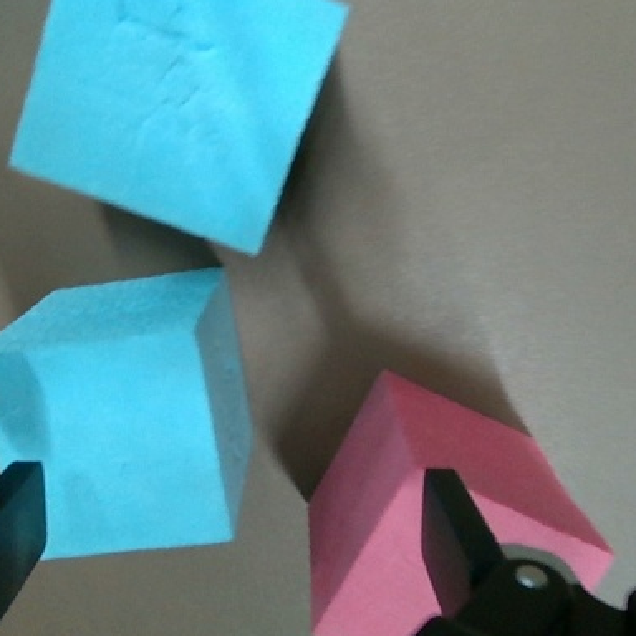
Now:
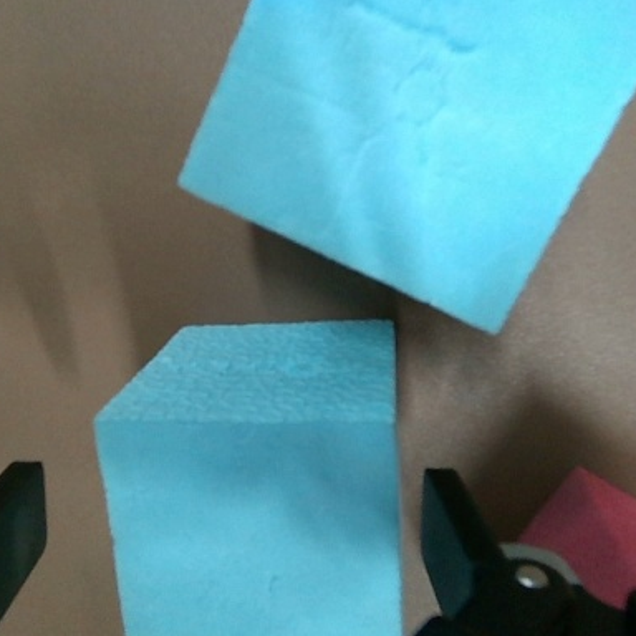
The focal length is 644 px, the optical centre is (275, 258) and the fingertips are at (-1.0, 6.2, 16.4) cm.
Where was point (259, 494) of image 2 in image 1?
[103, 400]
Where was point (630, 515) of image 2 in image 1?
[426, 402]
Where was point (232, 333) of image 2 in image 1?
[92, 290]
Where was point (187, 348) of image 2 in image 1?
[53, 304]
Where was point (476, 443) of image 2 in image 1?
[304, 359]
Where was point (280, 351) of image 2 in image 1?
[127, 297]
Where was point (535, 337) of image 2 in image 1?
[335, 269]
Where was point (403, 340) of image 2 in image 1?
[234, 283]
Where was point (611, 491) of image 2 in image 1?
[411, 385]
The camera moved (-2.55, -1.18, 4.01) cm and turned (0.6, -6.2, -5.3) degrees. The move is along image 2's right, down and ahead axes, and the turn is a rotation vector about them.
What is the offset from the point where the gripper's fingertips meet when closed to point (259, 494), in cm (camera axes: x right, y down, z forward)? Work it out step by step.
Match in image 1: (103, 400)
Lens distortion: small
Corrected for the turn = (103, 400) rotated by (-0.6, 6.2, 5.3) degrees = (163, 391)
Parallax in y = 391 − 494 = -103 px
Pixels from centre = 391 − 258 = 133 px
Depth = (focal length × move down − pixels from centre × move ahead) ÷ parallax = (644 × (-1.18) − 133 × 4.01) ÷ (-103) = (-759.92 − 533.33) ÷ (-103) = -1293.25 ÷ (-103) = 12.6 cm
Right of the camera = (x − centre x) × depth ÷ focal length = (259 − 275) × 12.6 ÷ 644 = -0.3 cm
Down from the camera = (y − centre y) × depth ÷ focal length = (494 − 258) × 12.6 ÷ 644 = 4.6 cm
Offset = (right, down, depth) − fingertips = (-0.3, 4.6, 12.6) − (-1.0, 6.2, 16.4) = (0.7, -1.6, -3.8) cm
Between the fingers? no
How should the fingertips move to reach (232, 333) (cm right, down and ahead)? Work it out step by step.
Match in image 1: (92, 290)
Lens distortion: small
Corrected for the turn = (92, 290) rotated by (-0.6, 6.2, 5.3) degrees = (163, 282)
Parallax in x = 163 − 232 = -69 px
Pixels from centre = 163 − 275 = -112 px
Depth = (focal length × move right − pixels from centre × move ahead) ÷ parallax = (644 × (-2.55) − (-112) × 4.01) ÷ (-69) = (-1642.2 − (-449.12)) ÷ (-69) = -1193.08 ÷ (-69) = 17.3 cm
Right of the camera = (x − centre x) × depth ÷ focal length = (232 − 275) × 17.3 ÷ 644 = -1.2 cm
Down from the camera = (y − centre y) × depth ÷ focal length = (333 − 258) × 17.3 ÷ 644 = 2.0 cm
Offset = (right, down, depth) − fingertips = (-1.2, 2.0, 17.3) − (-1.0, 6.2, 16.4) = (-0.2, -4.2, 0.9) cm
Between the fingers? no
